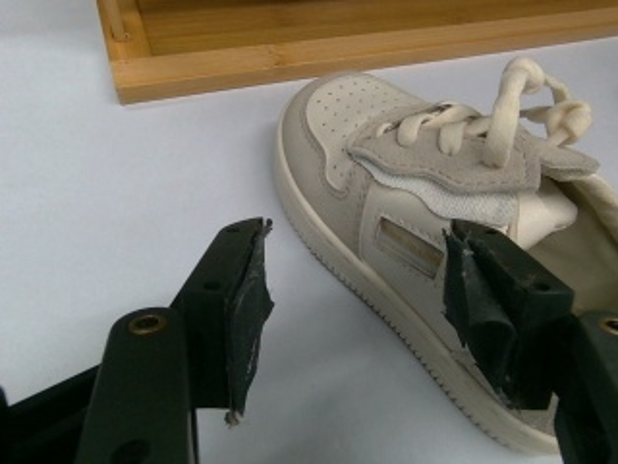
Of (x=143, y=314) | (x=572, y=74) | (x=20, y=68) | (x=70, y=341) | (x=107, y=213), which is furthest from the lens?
(x=572, y=74)

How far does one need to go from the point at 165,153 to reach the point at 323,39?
0.365ft

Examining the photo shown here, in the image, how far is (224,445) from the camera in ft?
0.411

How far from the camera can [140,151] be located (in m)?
0.182

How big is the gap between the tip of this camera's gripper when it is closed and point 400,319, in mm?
42

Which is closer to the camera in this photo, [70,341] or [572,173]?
[572,173]

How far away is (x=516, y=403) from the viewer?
76 millimetres

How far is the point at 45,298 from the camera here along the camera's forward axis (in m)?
0.143

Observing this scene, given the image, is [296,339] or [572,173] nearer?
[572,173]

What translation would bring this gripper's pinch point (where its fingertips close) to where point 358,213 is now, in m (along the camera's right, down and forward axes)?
(0.002, -0.012, 0.025)

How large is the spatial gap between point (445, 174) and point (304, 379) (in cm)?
7.9

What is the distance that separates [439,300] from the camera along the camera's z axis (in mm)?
111

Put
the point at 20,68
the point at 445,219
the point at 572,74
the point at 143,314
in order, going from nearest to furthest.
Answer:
the point at 143,314
the point at 445,219
the point at 20,68
the point at 572,74

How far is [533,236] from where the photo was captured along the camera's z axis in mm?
115

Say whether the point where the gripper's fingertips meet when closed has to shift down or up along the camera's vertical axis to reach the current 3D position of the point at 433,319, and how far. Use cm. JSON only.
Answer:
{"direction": "down", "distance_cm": 2.0}

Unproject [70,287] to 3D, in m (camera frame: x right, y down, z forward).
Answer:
(-0.082, 0.019, 0.146)

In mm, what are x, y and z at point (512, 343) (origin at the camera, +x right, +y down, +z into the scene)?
(36, 20, 73)

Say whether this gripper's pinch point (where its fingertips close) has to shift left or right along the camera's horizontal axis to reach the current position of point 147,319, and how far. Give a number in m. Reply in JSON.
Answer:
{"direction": "left", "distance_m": 0.041}

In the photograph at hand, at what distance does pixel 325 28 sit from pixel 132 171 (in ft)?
0.470

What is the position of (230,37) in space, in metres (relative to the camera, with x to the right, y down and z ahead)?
(-0.042, -0.105, 0.227)

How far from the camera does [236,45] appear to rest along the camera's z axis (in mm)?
224

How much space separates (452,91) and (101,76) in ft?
0.608

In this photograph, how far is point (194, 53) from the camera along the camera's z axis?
0.688 ft

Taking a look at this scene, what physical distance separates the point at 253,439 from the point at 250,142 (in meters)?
0.125

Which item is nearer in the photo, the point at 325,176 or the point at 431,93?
the point at 325,176

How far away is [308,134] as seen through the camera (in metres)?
0.157

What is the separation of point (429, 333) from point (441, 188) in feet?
0.156
